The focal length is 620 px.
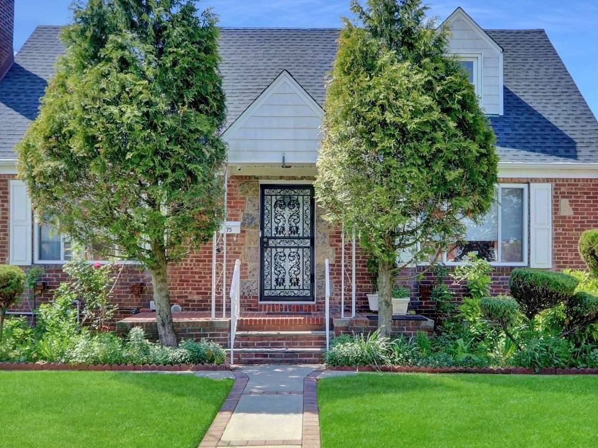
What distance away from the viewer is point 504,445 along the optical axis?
4.89 metres

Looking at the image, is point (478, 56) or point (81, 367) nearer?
point (81, 367)

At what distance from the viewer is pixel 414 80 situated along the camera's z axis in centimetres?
843

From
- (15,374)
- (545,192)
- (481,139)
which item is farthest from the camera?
(545,192)

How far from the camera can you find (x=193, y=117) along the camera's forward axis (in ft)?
27.8

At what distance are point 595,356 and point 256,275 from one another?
5.82m

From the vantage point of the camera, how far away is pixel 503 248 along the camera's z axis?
1196 cm

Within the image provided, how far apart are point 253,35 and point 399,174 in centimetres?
784

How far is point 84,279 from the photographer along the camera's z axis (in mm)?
9947

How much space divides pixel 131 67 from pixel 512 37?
34.2 ft

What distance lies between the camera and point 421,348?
885cm

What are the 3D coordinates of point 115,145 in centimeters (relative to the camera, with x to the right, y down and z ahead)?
(-248, -106, 829)

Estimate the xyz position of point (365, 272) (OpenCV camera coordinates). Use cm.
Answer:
(126, 91, 1164)

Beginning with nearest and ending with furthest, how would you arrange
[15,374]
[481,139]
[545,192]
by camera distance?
[15,374]
[481,139]
[545,192]

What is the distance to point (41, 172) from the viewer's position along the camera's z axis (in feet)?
27.9

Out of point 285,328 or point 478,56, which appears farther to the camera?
point 478,56

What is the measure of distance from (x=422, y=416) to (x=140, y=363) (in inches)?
162

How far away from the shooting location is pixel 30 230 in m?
11.5

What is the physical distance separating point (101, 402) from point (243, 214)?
19.6ft

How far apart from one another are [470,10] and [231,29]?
5.50 meters

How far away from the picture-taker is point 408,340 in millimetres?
9301

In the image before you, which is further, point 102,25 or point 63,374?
point 102,25

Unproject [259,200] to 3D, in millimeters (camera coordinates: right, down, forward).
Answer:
(-756, -437, 11664)
